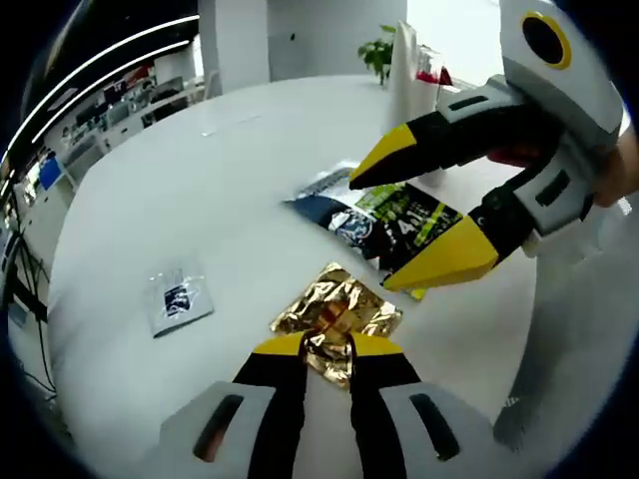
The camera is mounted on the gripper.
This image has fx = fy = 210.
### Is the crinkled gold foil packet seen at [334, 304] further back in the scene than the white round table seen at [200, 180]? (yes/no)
No

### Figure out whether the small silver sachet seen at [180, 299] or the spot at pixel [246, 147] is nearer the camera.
It looks like the small silver sachet seen at [180, 299] is nearer.

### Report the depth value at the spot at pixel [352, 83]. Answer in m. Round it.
About 0.84 m.

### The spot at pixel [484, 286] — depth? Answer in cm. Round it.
That's 14 cm.

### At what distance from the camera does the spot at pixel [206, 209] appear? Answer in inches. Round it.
8 in.

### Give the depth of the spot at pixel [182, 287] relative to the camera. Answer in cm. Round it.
14 cm or so.

